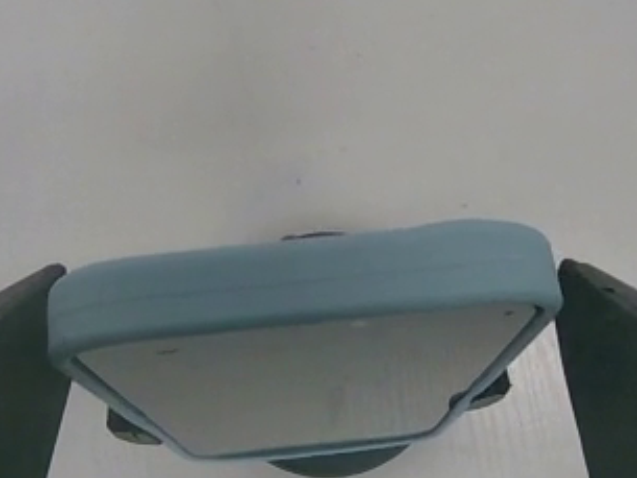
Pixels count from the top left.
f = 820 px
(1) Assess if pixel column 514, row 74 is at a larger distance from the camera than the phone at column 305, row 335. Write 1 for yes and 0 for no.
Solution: 1
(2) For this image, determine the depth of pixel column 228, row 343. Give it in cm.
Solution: 12.9 centimeters
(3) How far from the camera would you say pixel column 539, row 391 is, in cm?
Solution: 38.3 centimeters
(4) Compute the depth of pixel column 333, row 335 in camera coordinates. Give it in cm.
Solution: 13.2 centimeters
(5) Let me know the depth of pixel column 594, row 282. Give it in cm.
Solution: 13.3 centimeters
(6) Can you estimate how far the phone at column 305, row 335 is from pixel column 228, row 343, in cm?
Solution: 1.2 centimeters
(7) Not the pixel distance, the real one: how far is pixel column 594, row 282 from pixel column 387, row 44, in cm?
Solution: 29.7 centimeters
